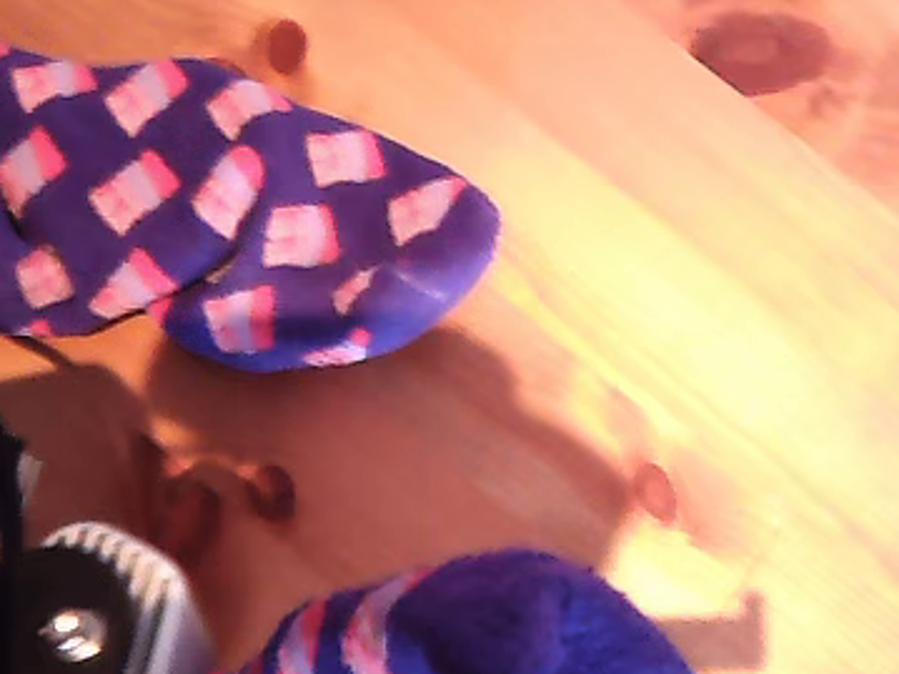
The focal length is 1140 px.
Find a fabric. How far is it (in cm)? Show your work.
Position in the image: (53, 196)
Endpoints: (17, 329), (83, 64)
Apparent size = √((83 - 17)² + (329 - 64)²) = 273 px
Physical size ≈ 7.3 cm
Depth = focal length · physical size / apparent size = 1140 · 7.3 / 273 = 30.5 cm
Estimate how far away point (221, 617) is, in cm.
30.7
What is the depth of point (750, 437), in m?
0.323
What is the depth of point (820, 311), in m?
0.330
